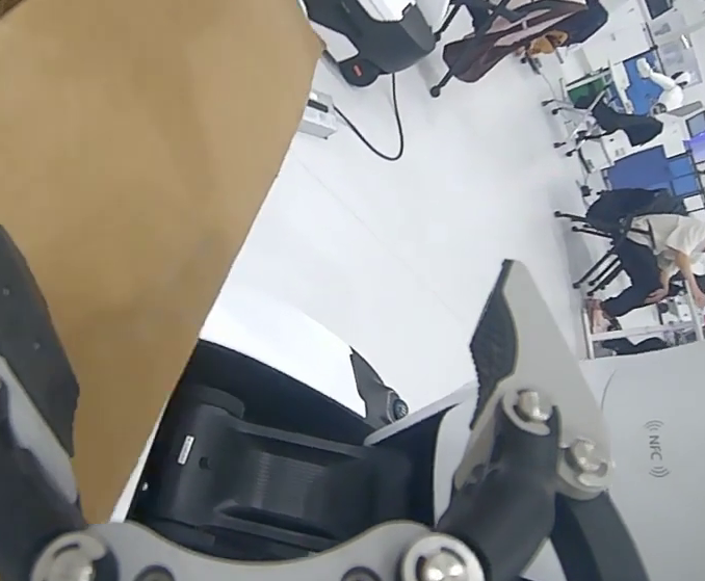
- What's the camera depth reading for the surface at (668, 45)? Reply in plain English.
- Looking through the camera, the surface at (668, 45) is about 448 cm away.
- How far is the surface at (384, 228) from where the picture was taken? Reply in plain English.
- The surface at (384, 228) lies at roughly 194 cm from the camera.
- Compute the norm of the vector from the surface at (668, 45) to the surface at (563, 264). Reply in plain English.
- The segment joining the surface at (668, 45) and the surface at (563, 264) has a length of 238 cm.
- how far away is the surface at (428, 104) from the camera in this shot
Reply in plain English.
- In this image, the depth of the surface at (428, 104) is roughly 259 cm.
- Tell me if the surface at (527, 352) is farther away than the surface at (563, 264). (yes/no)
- No
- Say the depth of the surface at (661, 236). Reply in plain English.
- The distance between the lens and the surface at (661, 236) is 371 cm.
